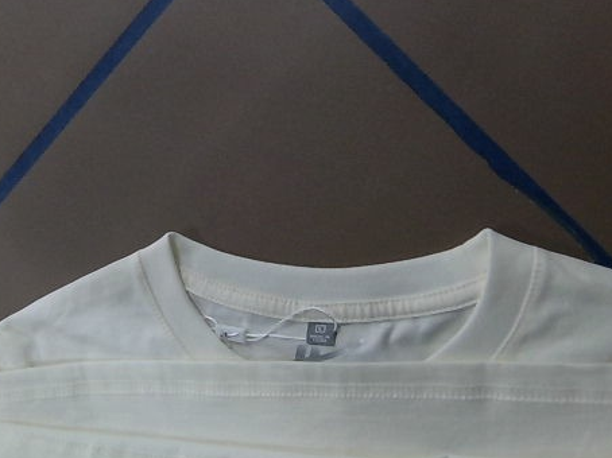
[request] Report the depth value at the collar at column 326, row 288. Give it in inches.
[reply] 12.6 inches.
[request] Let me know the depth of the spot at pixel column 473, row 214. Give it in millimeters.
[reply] 310 millimeters.
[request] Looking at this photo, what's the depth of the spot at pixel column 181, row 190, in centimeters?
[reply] 33.9 centimeters.
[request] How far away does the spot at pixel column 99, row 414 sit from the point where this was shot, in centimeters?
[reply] 35.6 centimeters.
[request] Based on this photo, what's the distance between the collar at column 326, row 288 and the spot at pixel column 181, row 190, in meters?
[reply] 0.096 meters.
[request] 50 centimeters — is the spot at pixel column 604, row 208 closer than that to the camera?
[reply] Yep.
